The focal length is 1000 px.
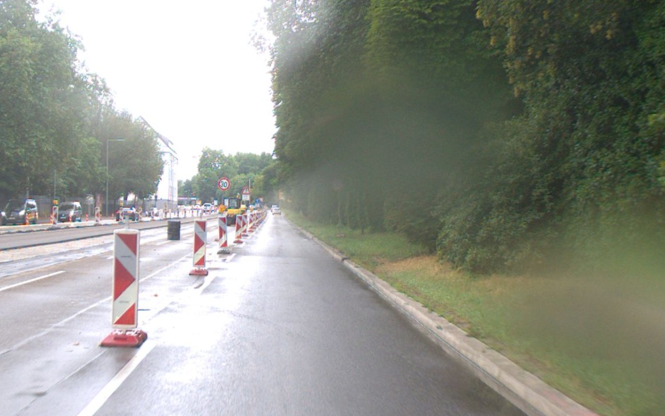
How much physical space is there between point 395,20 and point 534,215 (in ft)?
25.7

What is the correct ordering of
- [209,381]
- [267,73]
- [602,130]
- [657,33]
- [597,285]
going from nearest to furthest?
[209,381]
[597,285]
[657,33]
[602,130]
[267,73]

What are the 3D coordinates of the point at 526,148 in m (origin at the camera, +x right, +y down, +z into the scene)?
(3.90, -1.15, 20.32)

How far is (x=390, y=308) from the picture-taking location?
51.2ft

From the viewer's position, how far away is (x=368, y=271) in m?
23.6

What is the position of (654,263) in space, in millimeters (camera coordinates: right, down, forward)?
(5588, 923, 17631)

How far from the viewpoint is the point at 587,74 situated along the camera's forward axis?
63.1 feet

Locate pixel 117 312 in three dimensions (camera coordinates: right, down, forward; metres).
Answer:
(-2.47, 1.14, 11.42)

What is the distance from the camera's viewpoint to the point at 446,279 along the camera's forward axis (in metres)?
19.0

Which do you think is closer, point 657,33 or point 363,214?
point 657,33

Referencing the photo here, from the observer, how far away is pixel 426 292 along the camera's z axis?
1712cm

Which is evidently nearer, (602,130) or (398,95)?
(602,130)

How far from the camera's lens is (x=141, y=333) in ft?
37.3

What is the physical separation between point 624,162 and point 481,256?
3.49 metres

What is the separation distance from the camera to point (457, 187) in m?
21.3

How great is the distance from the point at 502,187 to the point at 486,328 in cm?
954

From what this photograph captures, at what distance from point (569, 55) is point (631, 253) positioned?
162 inches

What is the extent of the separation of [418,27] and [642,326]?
15.5m

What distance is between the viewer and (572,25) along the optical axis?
21.3m

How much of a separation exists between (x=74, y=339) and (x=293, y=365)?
2.90 meters

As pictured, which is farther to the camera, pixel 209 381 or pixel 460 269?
pixel 460 269

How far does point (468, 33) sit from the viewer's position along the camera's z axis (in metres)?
25.9

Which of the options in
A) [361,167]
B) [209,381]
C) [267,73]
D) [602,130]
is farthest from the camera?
[361,167]
